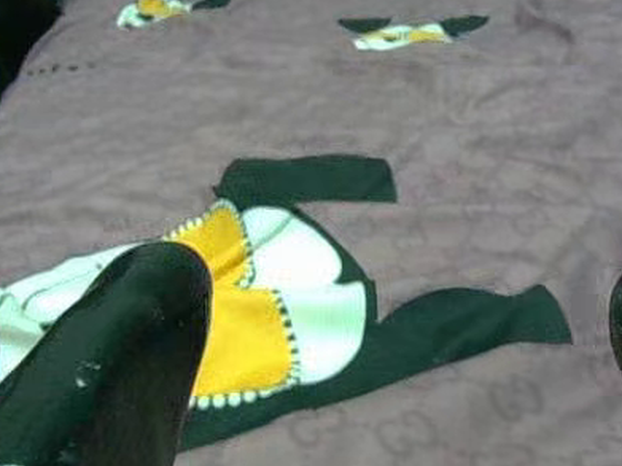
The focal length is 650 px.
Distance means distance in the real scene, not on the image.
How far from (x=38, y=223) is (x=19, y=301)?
0.246ft

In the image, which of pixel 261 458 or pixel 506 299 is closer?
pixel 261 458

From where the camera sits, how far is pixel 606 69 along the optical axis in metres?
0.46

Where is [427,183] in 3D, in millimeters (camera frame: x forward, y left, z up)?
(350, -63, 27)

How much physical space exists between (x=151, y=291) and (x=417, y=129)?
348 millimetres

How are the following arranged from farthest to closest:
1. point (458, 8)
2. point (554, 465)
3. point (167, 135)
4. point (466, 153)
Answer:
point (458, 8)
point (167, 135)
point (466, 153)
point (554, 465)

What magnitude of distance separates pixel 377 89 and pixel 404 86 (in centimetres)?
2.0

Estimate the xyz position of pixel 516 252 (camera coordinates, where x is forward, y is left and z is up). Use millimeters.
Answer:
(281, -91, -8)

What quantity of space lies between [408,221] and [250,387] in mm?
121

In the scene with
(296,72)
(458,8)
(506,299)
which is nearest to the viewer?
(506,299)

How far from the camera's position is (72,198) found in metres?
0.40

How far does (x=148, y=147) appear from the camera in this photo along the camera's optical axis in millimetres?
455

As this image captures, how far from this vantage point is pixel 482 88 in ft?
1.49

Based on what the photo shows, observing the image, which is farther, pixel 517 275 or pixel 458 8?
pixel 458 8

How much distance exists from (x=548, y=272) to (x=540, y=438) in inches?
4.13

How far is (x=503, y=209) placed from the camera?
310 millimetres

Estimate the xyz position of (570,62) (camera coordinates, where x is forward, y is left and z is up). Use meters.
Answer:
(0.479, -0.197, 0.129)

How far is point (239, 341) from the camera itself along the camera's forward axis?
0.860 ft

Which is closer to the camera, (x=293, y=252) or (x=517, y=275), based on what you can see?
(x=517, y=275)

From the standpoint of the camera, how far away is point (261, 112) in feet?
1.58

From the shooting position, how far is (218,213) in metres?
0.35

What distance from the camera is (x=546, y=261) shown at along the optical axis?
0.27m

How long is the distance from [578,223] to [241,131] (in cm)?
24.6
